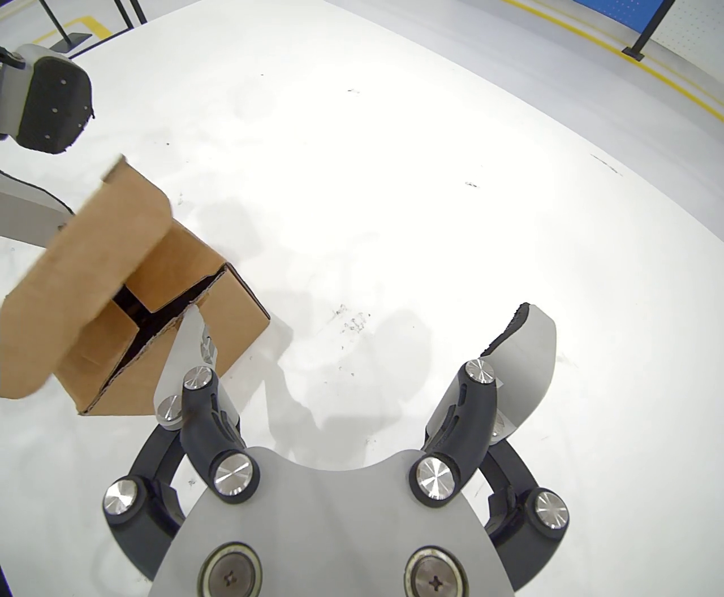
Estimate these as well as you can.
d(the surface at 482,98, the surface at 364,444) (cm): 36.3
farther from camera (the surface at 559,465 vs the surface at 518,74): surface at 518,74
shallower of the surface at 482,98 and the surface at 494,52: surface at 482,98
